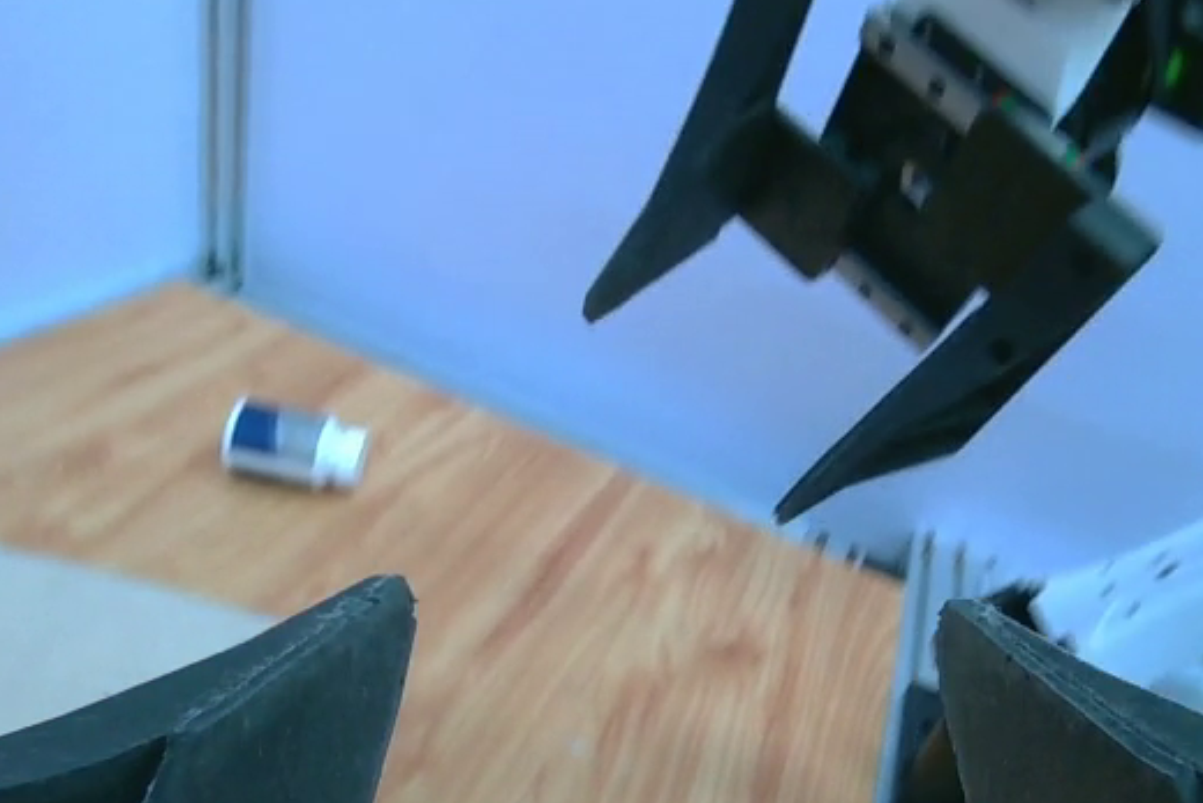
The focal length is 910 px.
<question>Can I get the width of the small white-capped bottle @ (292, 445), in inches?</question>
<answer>About 2.0 in</answer>
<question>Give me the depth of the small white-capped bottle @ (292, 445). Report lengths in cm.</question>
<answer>About 60.9 cm</answer>
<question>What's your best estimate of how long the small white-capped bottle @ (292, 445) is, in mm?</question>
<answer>About 91 mm</answer>
